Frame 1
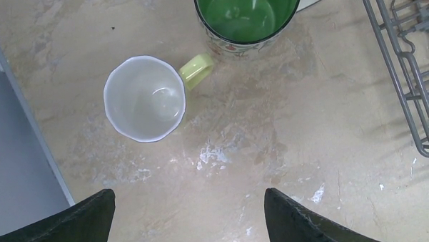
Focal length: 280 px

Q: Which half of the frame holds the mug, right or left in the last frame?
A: left
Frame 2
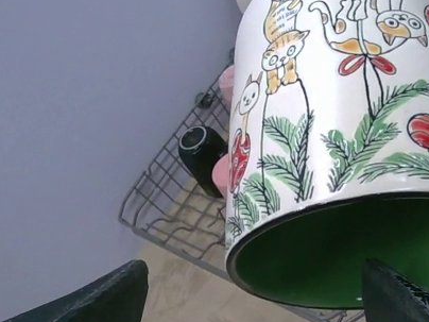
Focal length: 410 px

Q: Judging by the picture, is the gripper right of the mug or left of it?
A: left
